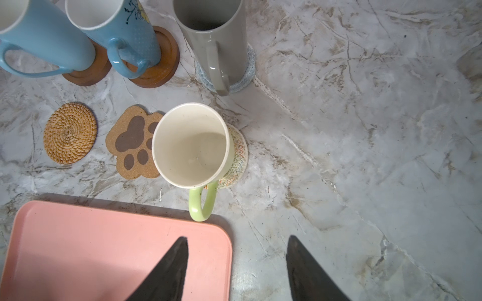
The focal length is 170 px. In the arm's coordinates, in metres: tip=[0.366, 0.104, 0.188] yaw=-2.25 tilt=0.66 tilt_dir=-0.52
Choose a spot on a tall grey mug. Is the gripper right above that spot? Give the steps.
Tall grey mug: at (213, 33)
Where the gripper would land: (251, 205)
Error right in the picture ≈ -0.033 m
Error up in the picture ≈ 0.174 m
Picture right, in the arm's axes = (cos(yaw), sin(yaw)) = (cos(-2.25), sin(-2.25)) = (-0.628, -0.778)
Picture up, in the arm's axes = (-sin(yaw), cos(yaw)) = (0.778, -0.628)
Move = error right × picture right + error up × picture up = -0.033 × (-0.628, -0.778) + 0.174 × (0.778, -0.628) = (0.156, -0.084) m
Goal = tip + move = (0.366, 0.104) + (0.156, -0.084) = (0.522, 0.020) m
Distance to move = √(0.156² + (-0.084)²) = 0.177 m
Lined up (within 0.02 m)? 0.177 ≥ 0.02, so no
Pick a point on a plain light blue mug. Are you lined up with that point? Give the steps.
Plain light blue mug: at (46, 39)
Where the gripper would land: (251, 205)
Error right in the picture ≈ -0.290 m
Error up in the picture ≈ 0.219 m
Picture right, in the arm's axes = (cos(yaw), sin(yaw)) = (cos(-2.25), sin(-2.25)) = (-0.628, -0.778)
Picture up, in the arm's axes = (-sin(yaw), cos(yaw)) = (0.778, -0.628)
Move = error right × picture right + error up × picture up = -0.290 × (-0.628, -0.778) + 0.219 × (0.778, -0.628) = (0.353, 0.088) m
Goal = tip + move = (0.366, 0.104) + (0.353, 0.088) = (0.719, 0.192) m
Distance to move = √(0.353² + 0.088²) = 0.364 m
Lined up (within 0.02 m)? 0.364 ≥ 0.02, so no
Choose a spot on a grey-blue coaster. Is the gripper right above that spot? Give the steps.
Grey-blue coaster: at (245, 78)
Where the gripper would land: (251, 205)
Error right in the picture ≈ -0.009 m
Error up in the picture ≈ 0.193 m
Picture right, in the arm's axes = (cos(yaw), sin(yaw)) = (cos(-2.25), sin(-2.25)) = (-0.628, -0.778)
Picture up, in the arm's axes = (-sin(yaw), cos(yaw)) = (0.778, -0.628)
Move = error right × picture right + error up × picture up = -0.009 × (-0.628, -0.778) + 0.193 × (0.778, -0.628) = (0.156, -0.114) m
Goal = tip + move = (0.366, 0.104) + (0.156, -0.114) = (0.522, -0.010) m
Distance to move = √(0.156² + (-0.114)²) = 0.193 m
Lined up (within 0.02 m)? 0.193 ≥ 0.02, so no
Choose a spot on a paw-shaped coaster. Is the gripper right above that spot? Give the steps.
Paw-shaped coaster: at (131, 141)
Where the gripper would land: (251, 205)
Error right in the picture ≈ -0.205 m
Error up in the picture ≈ 0.097 m
Picture right, in the arm's axes = (cos(yaw), sin(yaw)) = (cos(-2.25), sin(-2.25)) = (-0.628, -0.778)
Picture up, in the arm's axes = (-sin(yaw), cos(yaw)) = (0.778, -0.628)
Move = error right × picture right + error up × picture up = -0.205 × (-0.628, -0.778) + 0.097 × (0.778, -0.628) = (0.204, 0.099) m
Goal = tip + move = (0.366, 0.104) + (0.204, 0.099) = (0.570, 0.203) m
Distance to move = √(0.204² + 0.099²) = 0.227 m
Lined up (within 0.02 m)? 0.227 ≥ 0.02, so no
